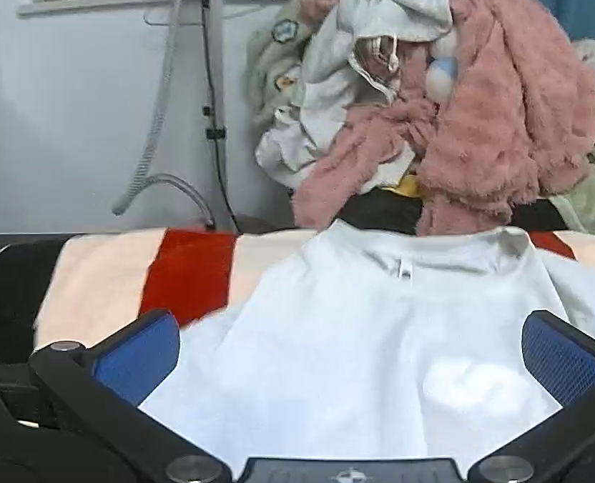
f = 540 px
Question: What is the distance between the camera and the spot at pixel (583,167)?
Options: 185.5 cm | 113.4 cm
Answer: 113.4 cm

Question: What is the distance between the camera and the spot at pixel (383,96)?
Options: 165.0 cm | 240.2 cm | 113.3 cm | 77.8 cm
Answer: 113.3 cm

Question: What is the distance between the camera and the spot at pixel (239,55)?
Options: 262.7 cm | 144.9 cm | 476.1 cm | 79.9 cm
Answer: 144.9 cm

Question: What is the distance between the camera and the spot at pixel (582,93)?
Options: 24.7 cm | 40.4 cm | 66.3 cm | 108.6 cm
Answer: 108.6 cm

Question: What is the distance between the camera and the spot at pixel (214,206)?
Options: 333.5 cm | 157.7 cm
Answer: 157.7 cm

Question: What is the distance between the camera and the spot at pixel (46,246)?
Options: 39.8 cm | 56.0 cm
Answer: 56.0 cm

